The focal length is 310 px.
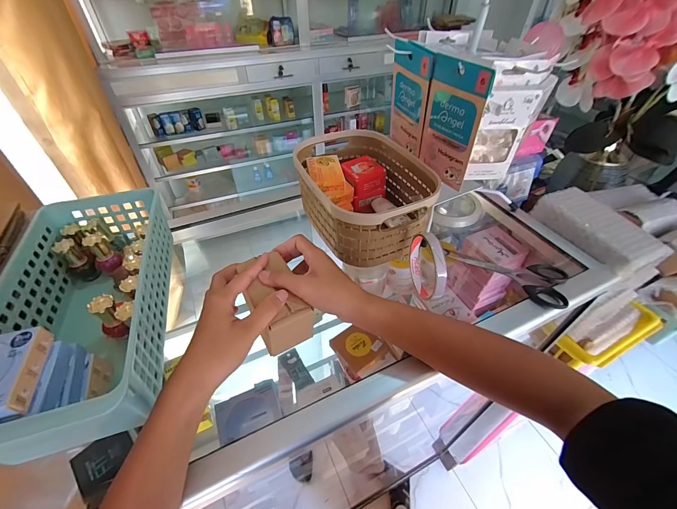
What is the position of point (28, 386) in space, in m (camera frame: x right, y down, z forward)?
(-0.231, 0.098, 0.228)

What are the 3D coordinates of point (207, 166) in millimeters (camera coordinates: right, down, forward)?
(-730, -492, 1706)

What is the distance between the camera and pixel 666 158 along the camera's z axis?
1.922 feet

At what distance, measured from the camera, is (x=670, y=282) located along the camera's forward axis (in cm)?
52.9

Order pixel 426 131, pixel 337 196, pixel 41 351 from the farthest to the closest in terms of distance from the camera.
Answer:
1. pixel 337 196
2. pixel 426 131
3. pixel 41 351

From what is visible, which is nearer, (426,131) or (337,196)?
(426,131)

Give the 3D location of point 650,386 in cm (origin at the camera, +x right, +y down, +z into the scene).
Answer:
(129.0, 54.3, 126.6)

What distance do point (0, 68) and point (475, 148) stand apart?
1.057 m

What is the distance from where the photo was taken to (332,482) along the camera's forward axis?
1.079 meters

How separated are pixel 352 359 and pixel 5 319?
16.81 inches

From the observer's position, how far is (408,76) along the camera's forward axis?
0.386 metres

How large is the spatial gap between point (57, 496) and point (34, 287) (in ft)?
1.086

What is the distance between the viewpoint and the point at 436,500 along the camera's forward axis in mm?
1055

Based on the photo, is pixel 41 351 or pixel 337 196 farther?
pixel 337 196

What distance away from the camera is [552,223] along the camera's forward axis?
475mm

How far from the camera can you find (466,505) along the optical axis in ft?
3.415

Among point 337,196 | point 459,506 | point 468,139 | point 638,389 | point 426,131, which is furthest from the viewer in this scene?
point 638,389

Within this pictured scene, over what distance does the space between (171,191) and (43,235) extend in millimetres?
1836

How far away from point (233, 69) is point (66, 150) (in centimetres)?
81.1

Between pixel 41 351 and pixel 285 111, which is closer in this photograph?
pixel 41 351

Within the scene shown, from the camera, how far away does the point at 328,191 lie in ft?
1.482

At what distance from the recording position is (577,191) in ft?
1.582

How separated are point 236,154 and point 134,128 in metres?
0.547
